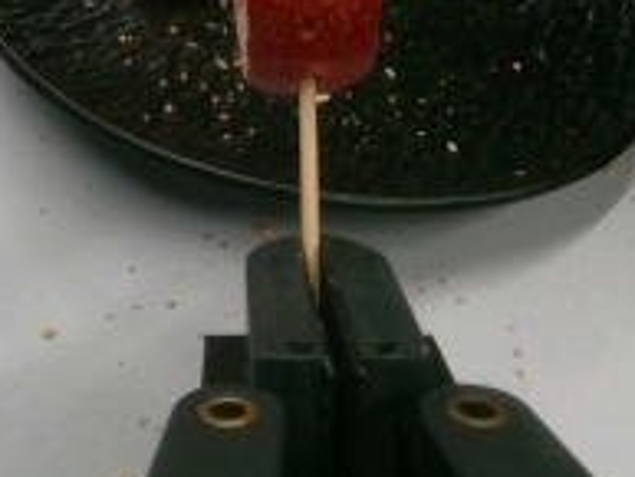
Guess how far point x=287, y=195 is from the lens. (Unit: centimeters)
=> 15.5
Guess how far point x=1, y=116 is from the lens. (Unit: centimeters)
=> 18.5
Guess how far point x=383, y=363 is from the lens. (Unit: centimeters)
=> 7.6
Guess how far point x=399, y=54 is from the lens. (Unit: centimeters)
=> 22.3
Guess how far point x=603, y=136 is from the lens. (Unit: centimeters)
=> 19.3
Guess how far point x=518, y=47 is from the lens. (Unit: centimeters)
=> 23.2
